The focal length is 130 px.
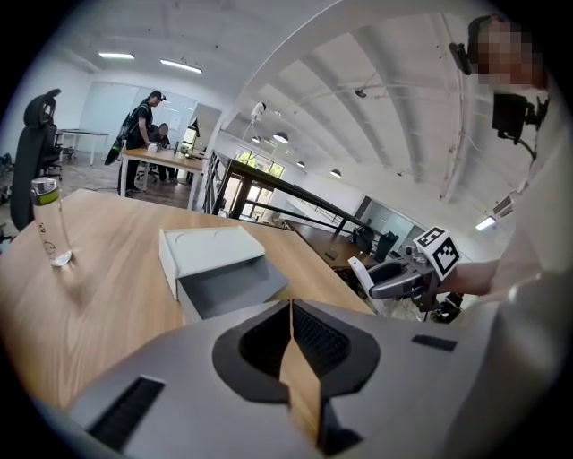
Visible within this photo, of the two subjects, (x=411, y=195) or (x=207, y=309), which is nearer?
(x=207, y=309)

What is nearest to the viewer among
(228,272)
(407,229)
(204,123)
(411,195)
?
(228,272)

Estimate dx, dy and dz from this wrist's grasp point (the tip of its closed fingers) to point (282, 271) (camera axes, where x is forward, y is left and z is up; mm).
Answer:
(359, 29, -85)

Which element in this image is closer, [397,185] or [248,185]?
[248,185]

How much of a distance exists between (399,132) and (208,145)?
19.449 feet

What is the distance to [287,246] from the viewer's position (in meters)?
0.670

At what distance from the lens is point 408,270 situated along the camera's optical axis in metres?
0.201

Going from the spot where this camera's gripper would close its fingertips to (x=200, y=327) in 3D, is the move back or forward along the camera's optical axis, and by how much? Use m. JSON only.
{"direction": "back", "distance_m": 0.051}

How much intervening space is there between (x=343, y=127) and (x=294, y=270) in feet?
17.174

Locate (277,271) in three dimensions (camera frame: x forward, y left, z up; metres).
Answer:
(0.366, 0.029, -0.108)

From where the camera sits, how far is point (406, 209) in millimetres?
4249

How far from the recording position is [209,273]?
0.933 feet

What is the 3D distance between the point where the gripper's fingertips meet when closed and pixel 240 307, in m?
0.225

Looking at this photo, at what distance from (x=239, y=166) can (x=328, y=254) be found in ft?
2.698

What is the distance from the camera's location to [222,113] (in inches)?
134.99

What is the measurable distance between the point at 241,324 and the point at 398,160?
586.8 cm

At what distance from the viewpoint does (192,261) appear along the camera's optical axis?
231 millimetres

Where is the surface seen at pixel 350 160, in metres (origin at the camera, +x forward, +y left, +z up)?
(5.608, -2.928, 3.410)

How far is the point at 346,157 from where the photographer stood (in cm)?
556.1

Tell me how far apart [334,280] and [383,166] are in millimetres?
6266

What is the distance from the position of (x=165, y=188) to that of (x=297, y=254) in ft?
10.208

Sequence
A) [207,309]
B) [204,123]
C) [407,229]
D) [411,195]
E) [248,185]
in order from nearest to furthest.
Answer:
[207,309] → [248,185] → [204,123] → [411,195] → [407,229]

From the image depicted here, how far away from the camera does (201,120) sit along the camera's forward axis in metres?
3.415

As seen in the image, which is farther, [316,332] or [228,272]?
[228,272]

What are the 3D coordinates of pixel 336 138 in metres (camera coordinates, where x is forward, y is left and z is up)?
(4.349, -1.803, 3.540)

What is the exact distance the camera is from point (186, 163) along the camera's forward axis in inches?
51.94

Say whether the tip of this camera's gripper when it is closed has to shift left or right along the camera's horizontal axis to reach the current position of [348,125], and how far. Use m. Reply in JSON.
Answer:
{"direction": "right", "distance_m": 1.934}
